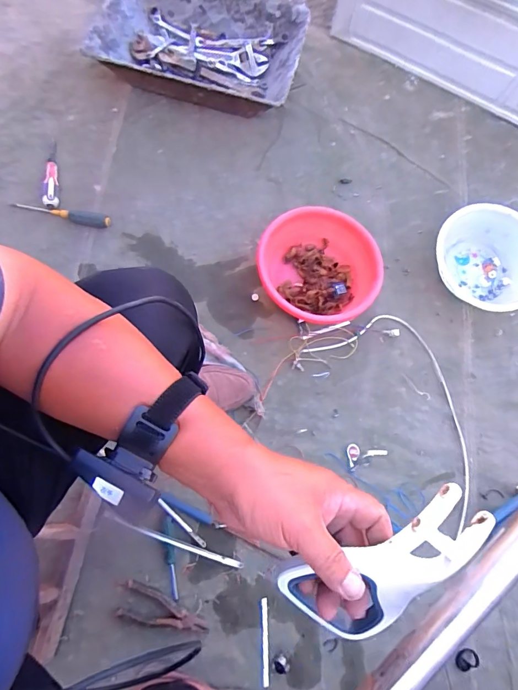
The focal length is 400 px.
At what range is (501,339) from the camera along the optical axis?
899 mm

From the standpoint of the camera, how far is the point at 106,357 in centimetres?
29.8

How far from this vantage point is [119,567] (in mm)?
725

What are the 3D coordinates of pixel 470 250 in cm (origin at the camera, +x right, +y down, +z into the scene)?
(50.5, -22.7, 94.7)

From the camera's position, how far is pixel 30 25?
113.5 centimetres

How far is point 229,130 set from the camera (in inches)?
39.88

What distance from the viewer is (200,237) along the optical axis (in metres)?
0.949

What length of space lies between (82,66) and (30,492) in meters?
1.109

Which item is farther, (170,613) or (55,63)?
(55,63)

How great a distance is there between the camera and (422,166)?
100.9 centimetres

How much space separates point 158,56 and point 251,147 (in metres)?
0.368

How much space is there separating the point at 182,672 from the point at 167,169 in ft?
3.456

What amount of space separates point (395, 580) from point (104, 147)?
3.520ft

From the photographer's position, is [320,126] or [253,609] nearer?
[253,609]

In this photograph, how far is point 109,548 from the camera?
2.379ft

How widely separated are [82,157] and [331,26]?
0.752 m

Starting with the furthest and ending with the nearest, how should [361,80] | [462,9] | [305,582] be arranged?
[361,80]
[462,9]
[305,582]

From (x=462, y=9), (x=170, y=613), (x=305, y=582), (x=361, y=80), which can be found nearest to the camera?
(x=305, y=582)

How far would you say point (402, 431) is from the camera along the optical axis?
845 millimetres

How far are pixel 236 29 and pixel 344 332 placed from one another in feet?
2.826

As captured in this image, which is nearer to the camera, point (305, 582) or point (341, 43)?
point (305, 582)

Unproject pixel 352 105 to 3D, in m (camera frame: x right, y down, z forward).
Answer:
(0.243, -0.620, 1.029)

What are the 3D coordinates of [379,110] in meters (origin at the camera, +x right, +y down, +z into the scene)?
(0.310, -0.602, 1.019)
